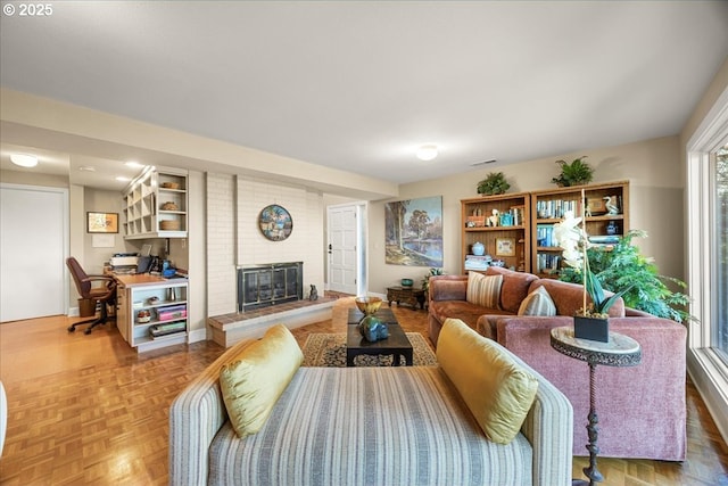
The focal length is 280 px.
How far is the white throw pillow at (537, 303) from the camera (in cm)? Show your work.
Edges: (518, 310), (556, 310)
Physical size ≈ 28.3 cm
Size in pixels = 556 - 518 = 38 px
Distance from the camera = focal length * physical size / size in pixels = 280 * 28.3 / 38 = 208.5 cm
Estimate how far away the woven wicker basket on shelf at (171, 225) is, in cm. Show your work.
Edges: (158, 225), (181, 225)
Physical size ≈ 27.4 cm
Size in pixels = 181 - 158 = 23 px
Distance from the camera = focal length * physical size / size in pixels = 280 * 27.4 / 23 = 333.6 cm
